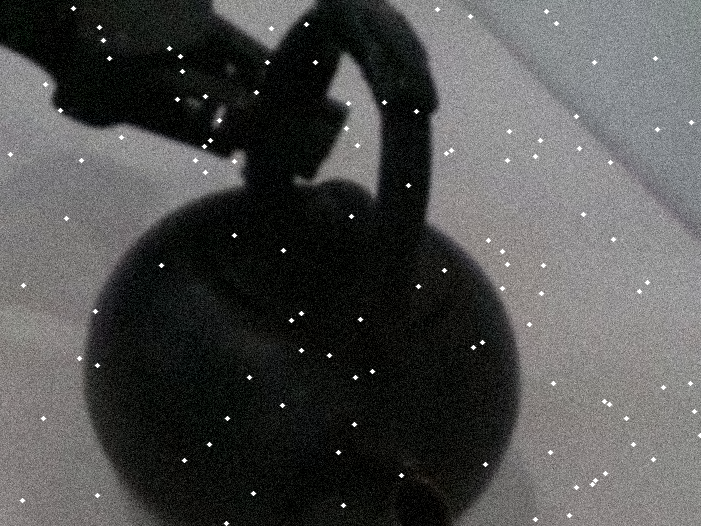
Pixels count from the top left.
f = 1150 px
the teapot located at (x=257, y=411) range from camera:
300 mm.
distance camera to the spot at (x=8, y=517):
337 mm.
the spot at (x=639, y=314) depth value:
491 mm.
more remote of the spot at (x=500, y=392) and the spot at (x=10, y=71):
The spot at (x=10, y=71).
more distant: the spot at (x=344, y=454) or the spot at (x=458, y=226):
The spot at (x=458, y=226).
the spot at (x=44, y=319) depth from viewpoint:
415 mm.
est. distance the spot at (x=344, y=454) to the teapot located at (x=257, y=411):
26 mm.
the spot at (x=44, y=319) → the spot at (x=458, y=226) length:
195 mm.
